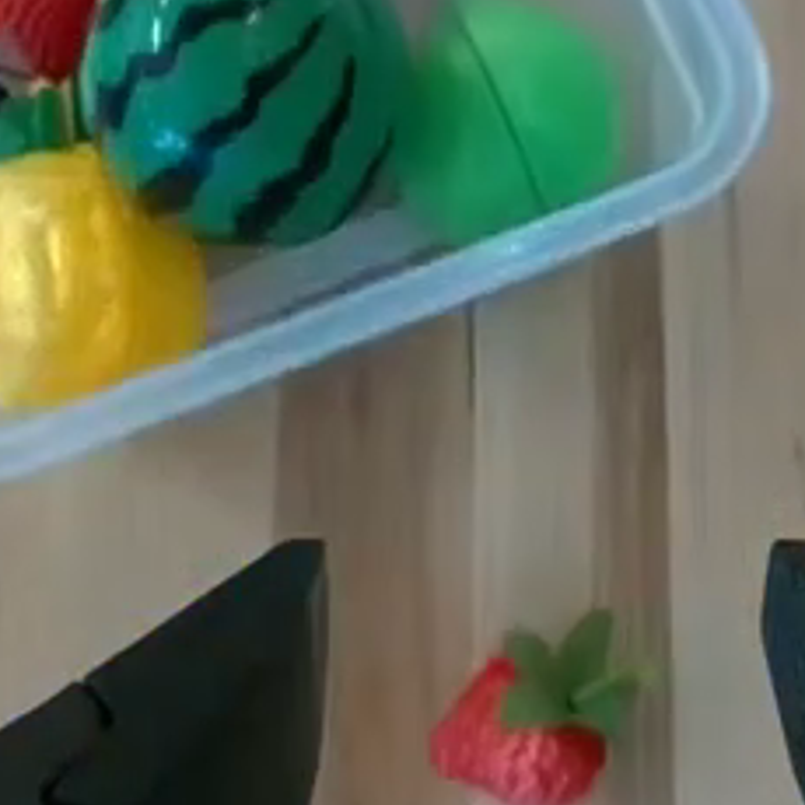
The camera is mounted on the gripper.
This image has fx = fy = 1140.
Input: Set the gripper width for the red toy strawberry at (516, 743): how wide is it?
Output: 3.0 cm wide.
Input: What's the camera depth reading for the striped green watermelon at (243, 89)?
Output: 20.4 cm, roughly.
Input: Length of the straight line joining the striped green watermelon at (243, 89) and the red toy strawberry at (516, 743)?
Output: 13.7 cm or so.
